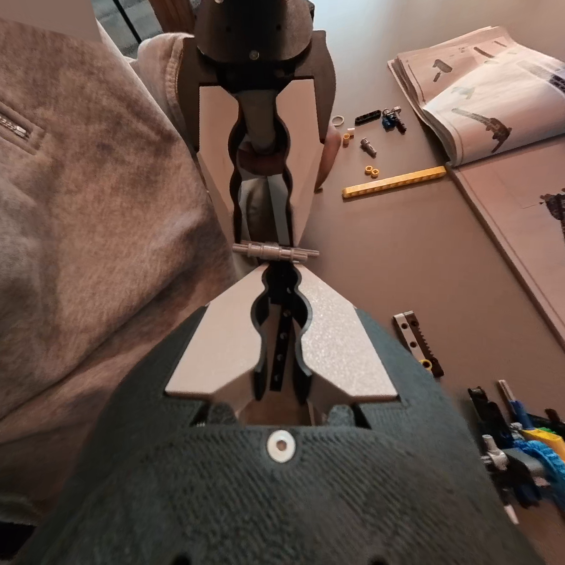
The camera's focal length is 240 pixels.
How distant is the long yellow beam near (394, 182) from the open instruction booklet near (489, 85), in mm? Approximately 147 millimetres
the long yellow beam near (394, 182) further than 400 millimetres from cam No
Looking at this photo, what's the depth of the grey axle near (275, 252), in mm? Approximately 124 millimetres
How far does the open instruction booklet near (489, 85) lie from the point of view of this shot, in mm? Approximately 253 millimetres
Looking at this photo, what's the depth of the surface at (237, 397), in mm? Approximately 68 millimetres
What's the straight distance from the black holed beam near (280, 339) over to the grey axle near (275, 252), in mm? Approximately 54 millimetres
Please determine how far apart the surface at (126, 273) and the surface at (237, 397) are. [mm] Approximately 168 millimetres
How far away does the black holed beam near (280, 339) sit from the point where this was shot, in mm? Approximately 144 millimetres
